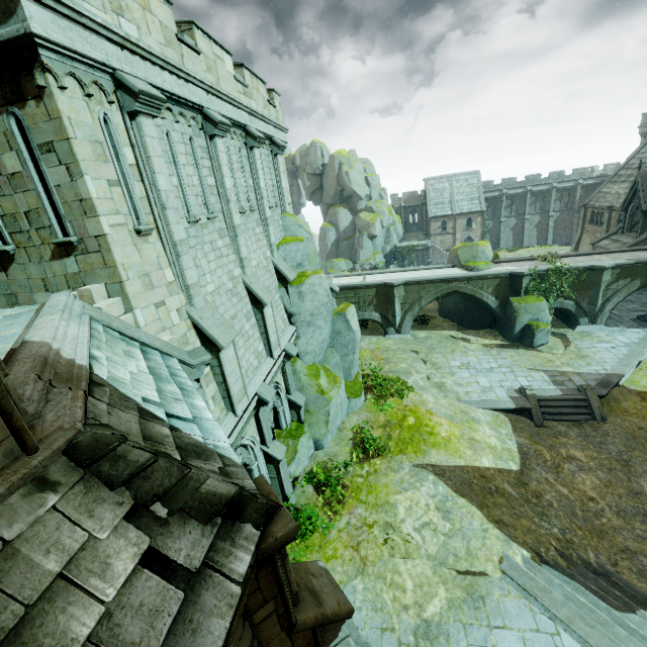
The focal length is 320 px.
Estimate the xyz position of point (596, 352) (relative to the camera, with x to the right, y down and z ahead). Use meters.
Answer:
(18.32, 1.93, 21.67)

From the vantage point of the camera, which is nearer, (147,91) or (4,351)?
(4,351)

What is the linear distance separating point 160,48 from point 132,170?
11.2ft

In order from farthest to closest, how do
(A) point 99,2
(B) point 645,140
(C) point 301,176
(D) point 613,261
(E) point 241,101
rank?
(C) point 301,176 > (B) point 645,140 > (D) point 613,261 > (E) point 241,101 > (A) point 99,2

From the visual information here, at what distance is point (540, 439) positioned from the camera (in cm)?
1634

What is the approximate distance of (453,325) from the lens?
28453 mm

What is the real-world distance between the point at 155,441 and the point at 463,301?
90.5 ft

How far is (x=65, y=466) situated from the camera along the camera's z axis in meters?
2.24

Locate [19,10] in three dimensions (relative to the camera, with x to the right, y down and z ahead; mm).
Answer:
(-4512, -4647, 4805)

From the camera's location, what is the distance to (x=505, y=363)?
21.9 meters

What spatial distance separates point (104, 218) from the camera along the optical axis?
6.23 meters

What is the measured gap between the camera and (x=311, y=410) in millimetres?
15305

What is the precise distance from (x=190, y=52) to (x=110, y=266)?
6.93m

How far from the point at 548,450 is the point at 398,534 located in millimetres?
9152

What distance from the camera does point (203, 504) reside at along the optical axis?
2.70m

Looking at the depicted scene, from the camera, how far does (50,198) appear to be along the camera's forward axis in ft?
20.5

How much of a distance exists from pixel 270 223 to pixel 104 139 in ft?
26.6

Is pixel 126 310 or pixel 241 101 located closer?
pixel 126 310

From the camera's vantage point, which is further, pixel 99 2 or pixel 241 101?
pixel 241 101

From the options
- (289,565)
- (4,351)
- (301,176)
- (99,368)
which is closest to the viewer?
(289,565)

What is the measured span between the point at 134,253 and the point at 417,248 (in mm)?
51313

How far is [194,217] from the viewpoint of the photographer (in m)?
9.02

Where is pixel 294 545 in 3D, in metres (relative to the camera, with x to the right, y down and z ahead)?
(-1.04, 8.02, 11.70)
